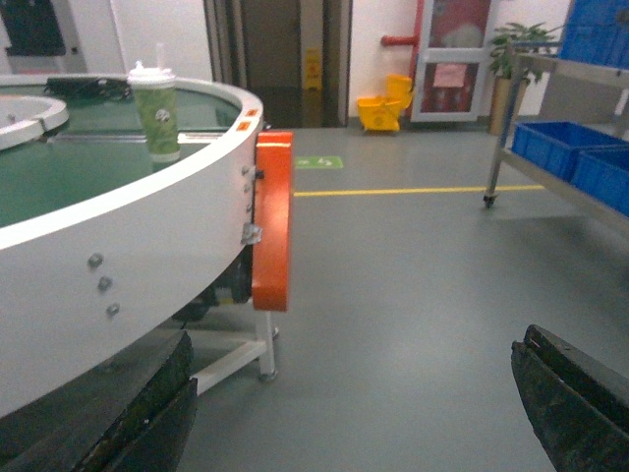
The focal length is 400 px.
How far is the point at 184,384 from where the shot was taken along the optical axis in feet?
0.34

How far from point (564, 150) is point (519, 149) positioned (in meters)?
0.35

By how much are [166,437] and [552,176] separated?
2.19m

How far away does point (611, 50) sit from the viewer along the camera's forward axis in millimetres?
1719

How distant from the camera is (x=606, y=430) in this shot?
7.3 cm

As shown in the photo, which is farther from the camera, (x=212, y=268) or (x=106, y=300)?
(x=212, y=268)

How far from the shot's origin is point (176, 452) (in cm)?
9.9

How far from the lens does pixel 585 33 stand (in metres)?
1.87

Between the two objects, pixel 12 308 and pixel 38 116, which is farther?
pixel 38 116

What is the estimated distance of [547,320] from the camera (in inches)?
63.84

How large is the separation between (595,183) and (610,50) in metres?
0.59

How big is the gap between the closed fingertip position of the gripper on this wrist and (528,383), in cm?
5.1

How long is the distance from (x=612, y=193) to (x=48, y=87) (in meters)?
2.22

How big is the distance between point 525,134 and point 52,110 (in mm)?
2128

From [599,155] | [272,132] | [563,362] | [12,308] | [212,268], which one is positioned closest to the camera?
[563,362]

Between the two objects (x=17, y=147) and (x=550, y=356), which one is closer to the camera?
(x=550, y=356)

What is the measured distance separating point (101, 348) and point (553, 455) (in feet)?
2.13

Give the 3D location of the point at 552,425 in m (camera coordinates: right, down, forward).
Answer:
(0.052, 0.041, 0.090)

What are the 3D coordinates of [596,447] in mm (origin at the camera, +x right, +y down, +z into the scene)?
(52, 39, 76)

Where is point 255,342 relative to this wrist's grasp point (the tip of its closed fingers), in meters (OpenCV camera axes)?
(-0.229, 0.286, 1.164)

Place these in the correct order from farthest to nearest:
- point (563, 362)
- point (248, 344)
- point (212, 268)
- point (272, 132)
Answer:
point (248, 344) > point (272, 132) > point (212, 268) > point (563, 362)

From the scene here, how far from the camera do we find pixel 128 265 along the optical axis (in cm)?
60.0

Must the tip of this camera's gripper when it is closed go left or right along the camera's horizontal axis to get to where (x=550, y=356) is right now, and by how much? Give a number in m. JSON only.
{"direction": "right", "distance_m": 0.041}

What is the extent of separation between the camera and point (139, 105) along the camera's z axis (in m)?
0.79

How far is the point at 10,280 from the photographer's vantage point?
1.570 feet

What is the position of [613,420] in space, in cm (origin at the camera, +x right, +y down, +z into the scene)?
(5.2, 3.2, 7.2)

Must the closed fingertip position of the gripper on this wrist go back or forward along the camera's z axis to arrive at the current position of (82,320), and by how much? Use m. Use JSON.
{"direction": "forward", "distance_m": 0.462}
